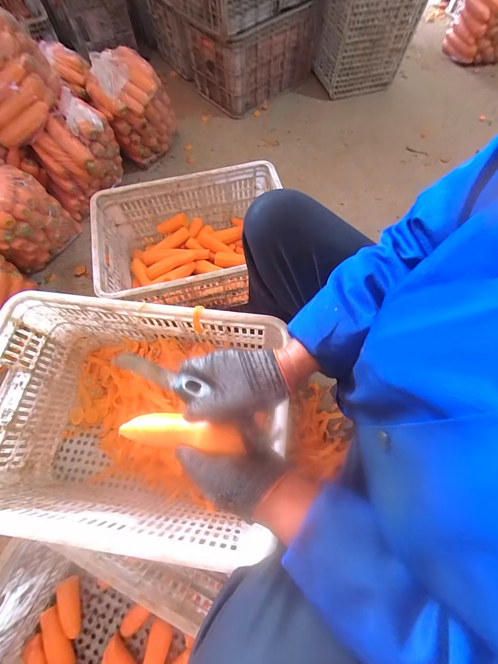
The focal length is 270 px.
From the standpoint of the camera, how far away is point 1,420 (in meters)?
0.593

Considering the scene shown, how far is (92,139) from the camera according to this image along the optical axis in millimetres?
949

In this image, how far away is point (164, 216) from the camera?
2.997ft

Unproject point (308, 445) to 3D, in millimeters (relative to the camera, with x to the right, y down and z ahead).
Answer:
(161, 310, 746)

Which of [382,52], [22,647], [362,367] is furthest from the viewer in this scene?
[382,52]

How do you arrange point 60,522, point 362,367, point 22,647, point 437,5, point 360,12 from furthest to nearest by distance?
point 437,5 > point 360,12 > point 22,647 > point 60,522 > point 362,367

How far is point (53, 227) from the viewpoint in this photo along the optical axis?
93.7cm

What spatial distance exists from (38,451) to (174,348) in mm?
442

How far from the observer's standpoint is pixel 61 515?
490 millimetres

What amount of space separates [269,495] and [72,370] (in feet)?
2.416

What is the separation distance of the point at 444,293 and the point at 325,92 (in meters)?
1.696

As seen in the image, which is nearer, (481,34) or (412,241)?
(412,241)

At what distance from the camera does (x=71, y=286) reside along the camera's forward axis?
0.999 m

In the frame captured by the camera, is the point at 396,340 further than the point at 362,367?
No

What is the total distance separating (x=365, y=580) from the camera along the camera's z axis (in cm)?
23.4

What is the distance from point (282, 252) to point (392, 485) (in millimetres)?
337

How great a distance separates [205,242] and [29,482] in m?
0.780

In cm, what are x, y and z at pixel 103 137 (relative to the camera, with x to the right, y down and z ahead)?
(-51.9, -69.5, 98.0)

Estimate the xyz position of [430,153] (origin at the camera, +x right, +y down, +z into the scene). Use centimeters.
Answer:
(77.4, -76.4, 116.7)

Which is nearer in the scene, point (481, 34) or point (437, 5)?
point (481, 34)

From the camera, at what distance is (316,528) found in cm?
26.1

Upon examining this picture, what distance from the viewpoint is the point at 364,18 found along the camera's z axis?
3.809ft

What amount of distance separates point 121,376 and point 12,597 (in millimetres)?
447
